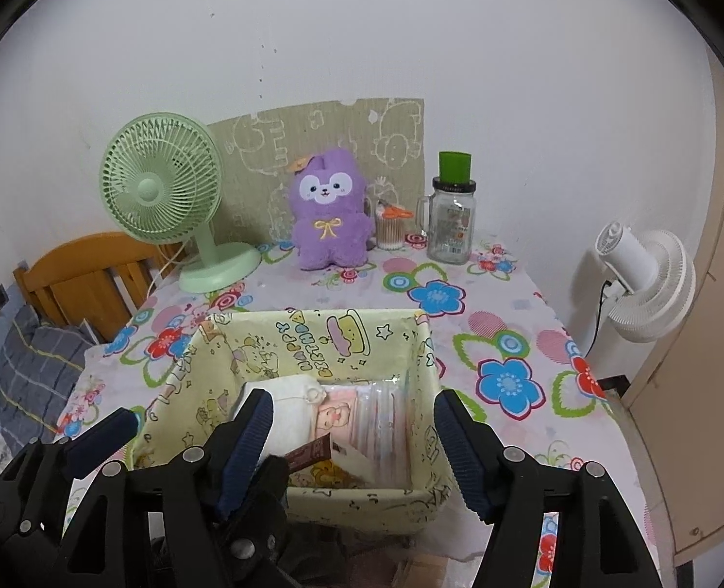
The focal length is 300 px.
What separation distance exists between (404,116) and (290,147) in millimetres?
228

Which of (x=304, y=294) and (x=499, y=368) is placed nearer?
(x=499, y=368)

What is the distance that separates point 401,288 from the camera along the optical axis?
448 millimetres

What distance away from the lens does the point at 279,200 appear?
58.9 cm

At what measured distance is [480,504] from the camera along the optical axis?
0.198 ft

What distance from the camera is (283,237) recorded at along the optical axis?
0.634m

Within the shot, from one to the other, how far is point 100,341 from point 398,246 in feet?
3.301

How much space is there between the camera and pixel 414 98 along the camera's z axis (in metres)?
0.474

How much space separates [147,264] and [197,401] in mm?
637

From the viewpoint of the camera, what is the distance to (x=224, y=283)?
1.609 ft

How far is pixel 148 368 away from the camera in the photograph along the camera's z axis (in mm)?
331

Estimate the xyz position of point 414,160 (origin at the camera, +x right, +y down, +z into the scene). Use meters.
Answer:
(0.104, -0.264, 0.545)

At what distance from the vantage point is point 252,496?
0.239 ft

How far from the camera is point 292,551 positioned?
0.429 feet

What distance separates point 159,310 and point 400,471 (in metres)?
0.478

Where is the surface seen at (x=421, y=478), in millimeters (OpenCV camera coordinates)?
(39, 115, 161)

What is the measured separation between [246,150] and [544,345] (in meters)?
0.616

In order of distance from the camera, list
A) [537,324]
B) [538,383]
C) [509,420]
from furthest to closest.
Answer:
1. [537,324]
2. [538,383]
3. [509,420]

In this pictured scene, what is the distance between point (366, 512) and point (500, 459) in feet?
0.301

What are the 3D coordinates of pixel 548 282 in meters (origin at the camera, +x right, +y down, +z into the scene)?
(0.498, -0.040, 0.687)

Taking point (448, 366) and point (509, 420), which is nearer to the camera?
point (509, 420)

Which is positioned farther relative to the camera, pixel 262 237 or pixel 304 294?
pixel 262 237

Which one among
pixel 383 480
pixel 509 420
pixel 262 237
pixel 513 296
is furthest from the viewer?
pixel 262 237
